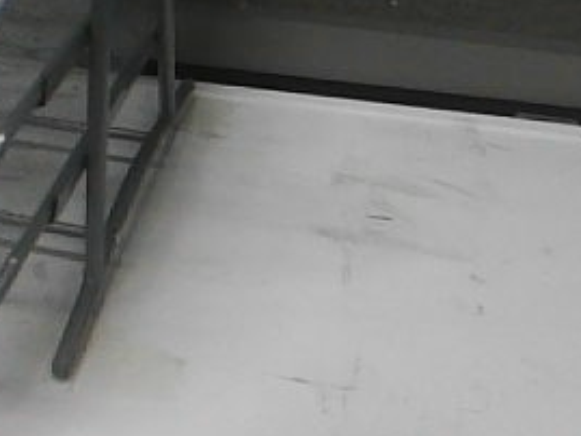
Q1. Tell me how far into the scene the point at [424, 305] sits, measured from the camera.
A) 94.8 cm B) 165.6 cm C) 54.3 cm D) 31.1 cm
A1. C

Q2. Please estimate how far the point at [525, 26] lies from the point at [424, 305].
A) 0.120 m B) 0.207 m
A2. B

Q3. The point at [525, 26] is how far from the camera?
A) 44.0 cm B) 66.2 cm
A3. B

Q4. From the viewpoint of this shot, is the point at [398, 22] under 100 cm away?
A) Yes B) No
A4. A

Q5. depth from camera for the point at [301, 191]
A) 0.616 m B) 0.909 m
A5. A

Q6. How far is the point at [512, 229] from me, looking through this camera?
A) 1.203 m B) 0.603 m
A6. B

